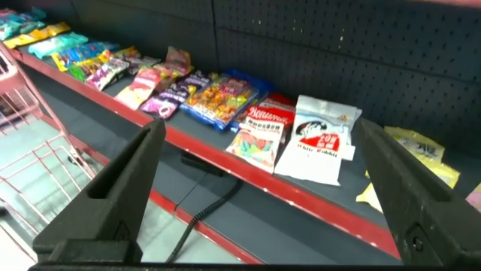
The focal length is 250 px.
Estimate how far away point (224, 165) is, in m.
0.607
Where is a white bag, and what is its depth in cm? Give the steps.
Pixel: (319, 139)
Edges: (292, 135), (355, 149)
Size in the image = sqrt((355 - 292)**2 + (149 - 135)**2) = 65 px
Real size ~ 14.1 cm
Depth = focal length * real size / size in the image = 250 * 14.1 / 65 = 54.2 cm
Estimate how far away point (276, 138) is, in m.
0.585
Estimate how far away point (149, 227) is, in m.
1.015
